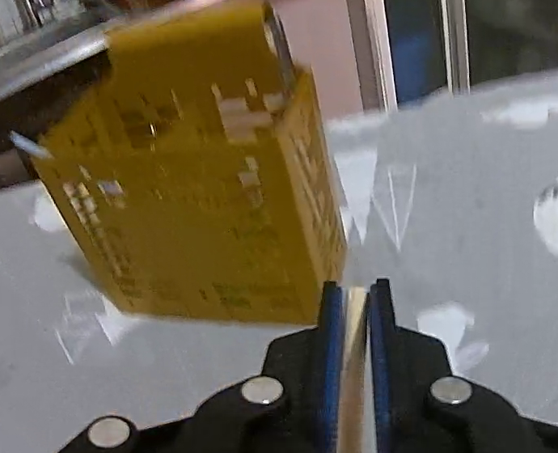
**Question:** Give the depth of the spot at pixel x=312, y=184 relative to the camera. Use centimetres.
**Answer:** 25.9 cm

**Question:** How far off is the spot at pixel x=107, y=28 from the spot at pixel x=145, y=264? Use centimetres.
**Answer:** 85.8 cm

**Question:** Of the spot at pixel x=348, y=167 and the spot at pixel x=145, y=264, which one is farther from the camera?
**Answer:** the spot at pixel x=348, y=167

**Question:** Tell me the distance from the camera to the spot at pixel x=90, y=277. Use centimetres.
**Answer:** 36.4 cm

**Question:** How far is the spot at pixel x=161, y=449 located from the spot at pixel x=15, y=100? Use centimetres.
**Answer:** 110.8 cm

**Question:** So how far away from us is the spot at pixel x=107, y=28 in this picture? Use centimetres.
**Answer:** 96.7 cm

**Question:** What distance separates the spot at pixel x=161, y=449 from the camera? Use centimetres.
**Answer:** 7.1 cm

**Question:** the depth at the spot at pixel x=15, y=100? Use centimetres.
**Answer:** 97.3 cm

